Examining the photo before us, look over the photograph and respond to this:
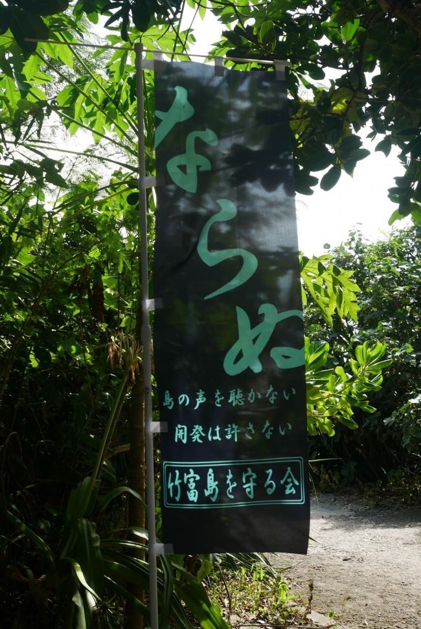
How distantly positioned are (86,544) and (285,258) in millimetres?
1183

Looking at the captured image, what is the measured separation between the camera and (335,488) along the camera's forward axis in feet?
24.9

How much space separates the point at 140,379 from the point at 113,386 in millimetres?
454

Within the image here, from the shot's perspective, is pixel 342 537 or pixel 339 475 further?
pixel 339 475

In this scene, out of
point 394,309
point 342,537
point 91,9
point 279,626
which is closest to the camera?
point 91,9

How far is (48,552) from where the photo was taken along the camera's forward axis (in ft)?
7.13

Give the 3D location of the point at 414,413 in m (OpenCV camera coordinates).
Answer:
(2.02, 0.98, 5.86)

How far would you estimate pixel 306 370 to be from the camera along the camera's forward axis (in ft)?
10.1

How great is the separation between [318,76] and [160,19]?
663mm

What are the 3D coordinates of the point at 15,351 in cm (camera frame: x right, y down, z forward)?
(-76, 14, 232)

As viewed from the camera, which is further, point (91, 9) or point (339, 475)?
point (339, 475)

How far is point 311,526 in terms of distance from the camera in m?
5.79

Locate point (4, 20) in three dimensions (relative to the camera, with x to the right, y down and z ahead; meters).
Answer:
(-0.65, -0.93, 1.87)

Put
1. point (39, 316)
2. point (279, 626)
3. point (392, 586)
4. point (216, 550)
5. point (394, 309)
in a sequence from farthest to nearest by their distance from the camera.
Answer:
point (394, 309) > point (392, 586) > point (279, 626) > point (39, 316) > point (216, 550)

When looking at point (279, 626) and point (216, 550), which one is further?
point (279, 626)

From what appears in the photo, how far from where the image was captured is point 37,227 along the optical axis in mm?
2295

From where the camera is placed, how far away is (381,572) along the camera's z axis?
4328mm

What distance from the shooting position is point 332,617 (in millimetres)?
3361

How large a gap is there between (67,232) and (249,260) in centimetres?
99

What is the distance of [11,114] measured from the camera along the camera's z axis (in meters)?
2.35

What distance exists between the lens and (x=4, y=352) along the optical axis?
2.52 m

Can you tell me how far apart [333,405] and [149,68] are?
6.26 feet

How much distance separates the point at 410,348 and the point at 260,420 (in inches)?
184
